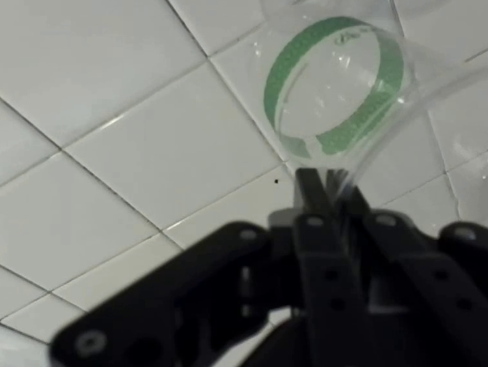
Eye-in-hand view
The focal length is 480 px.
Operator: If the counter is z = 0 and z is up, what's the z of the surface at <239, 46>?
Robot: Roughly 0.0 cm
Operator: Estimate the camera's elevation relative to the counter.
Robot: Roughly 24.9 cm
